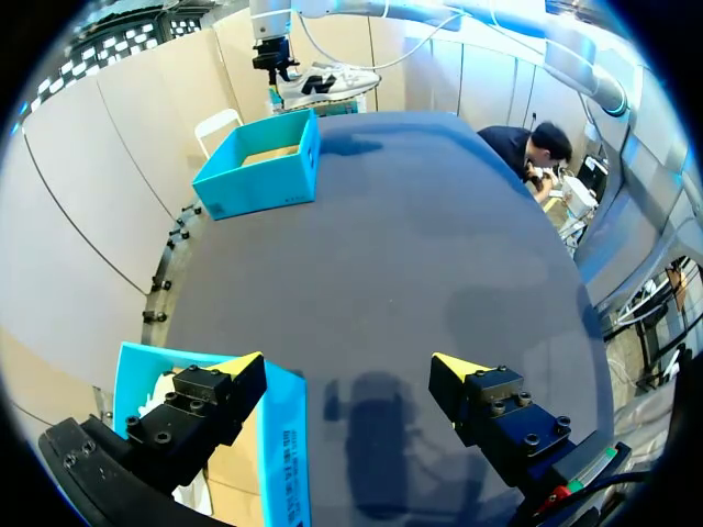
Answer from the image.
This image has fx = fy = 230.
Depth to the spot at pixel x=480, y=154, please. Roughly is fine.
0.64 metres, roughly.
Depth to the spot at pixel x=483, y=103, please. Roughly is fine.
1.54 metres, roughly.
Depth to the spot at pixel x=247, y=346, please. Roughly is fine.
0.37 metres, roughly.
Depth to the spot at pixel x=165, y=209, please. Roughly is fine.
1.61 metres, roughly.
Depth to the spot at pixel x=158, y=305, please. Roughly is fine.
1.37 metres, roughly.
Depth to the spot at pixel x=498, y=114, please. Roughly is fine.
1.57 metres, roughly.
